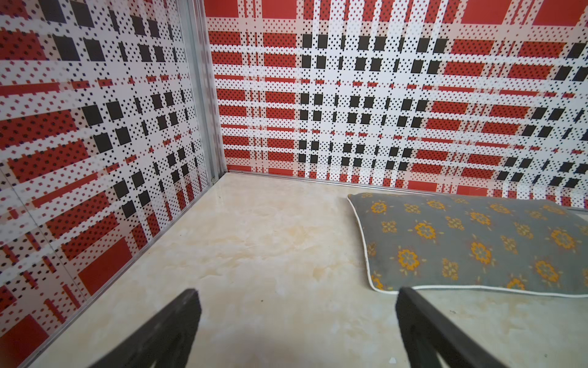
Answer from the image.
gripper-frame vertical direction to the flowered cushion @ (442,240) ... down
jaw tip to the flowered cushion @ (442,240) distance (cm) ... 24
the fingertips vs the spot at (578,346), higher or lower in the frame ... higher
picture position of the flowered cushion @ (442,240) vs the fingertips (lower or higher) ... higher
